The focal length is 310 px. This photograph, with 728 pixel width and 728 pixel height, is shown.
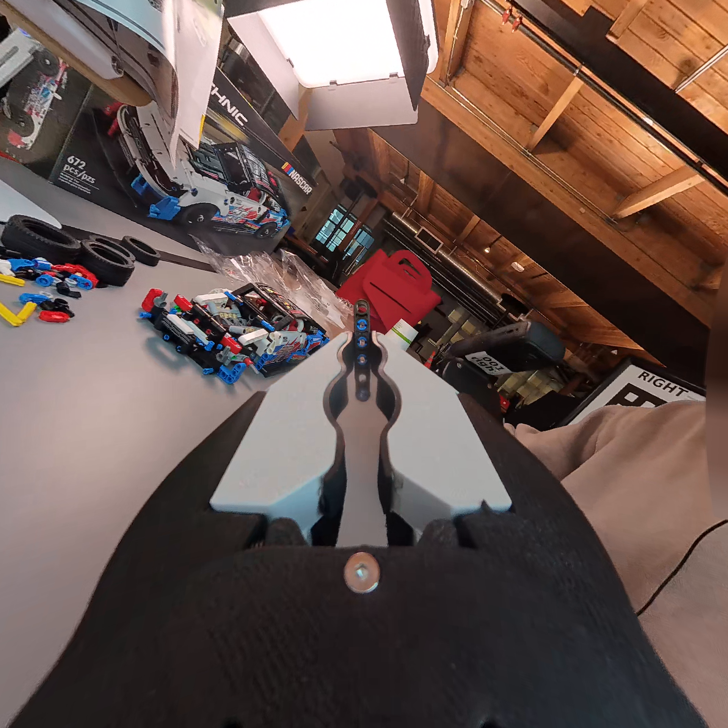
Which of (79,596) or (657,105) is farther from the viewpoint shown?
(657,105)

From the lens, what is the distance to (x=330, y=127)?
1.937 ft

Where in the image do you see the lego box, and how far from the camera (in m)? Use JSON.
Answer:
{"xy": [157, 165], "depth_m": 0.463}

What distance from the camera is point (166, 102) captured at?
327 mm

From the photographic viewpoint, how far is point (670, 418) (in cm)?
32.2

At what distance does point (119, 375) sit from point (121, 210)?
41.0cm

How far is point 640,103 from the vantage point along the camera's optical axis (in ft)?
6.96

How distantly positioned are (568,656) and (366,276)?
1.12m

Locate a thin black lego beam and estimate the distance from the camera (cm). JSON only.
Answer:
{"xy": [362, 315], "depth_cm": 13.9}

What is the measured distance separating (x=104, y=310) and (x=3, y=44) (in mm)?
230

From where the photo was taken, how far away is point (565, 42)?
212.2cm

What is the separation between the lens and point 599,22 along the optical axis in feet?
6.75

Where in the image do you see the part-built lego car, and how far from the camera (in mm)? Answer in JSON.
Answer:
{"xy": [236, 334], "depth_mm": 324}

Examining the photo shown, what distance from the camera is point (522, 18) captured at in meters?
2.37

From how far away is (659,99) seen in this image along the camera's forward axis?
2.08 metres

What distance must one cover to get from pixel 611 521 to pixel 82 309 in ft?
1.56

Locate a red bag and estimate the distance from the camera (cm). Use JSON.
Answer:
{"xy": [394, 291], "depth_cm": 110.9}

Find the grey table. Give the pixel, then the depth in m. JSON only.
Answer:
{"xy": [98, 413], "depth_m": 0.177}

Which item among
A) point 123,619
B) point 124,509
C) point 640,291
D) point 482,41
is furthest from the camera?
point 640,291

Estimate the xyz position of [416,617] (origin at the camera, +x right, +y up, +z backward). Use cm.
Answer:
(0.8, -3.8, -4.5)

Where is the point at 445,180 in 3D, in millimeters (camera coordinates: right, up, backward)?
(997, 2252, -3744)

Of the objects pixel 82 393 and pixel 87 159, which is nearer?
pixel 82 393

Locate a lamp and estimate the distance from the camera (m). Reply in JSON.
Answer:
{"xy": [342, 47], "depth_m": 0.497}
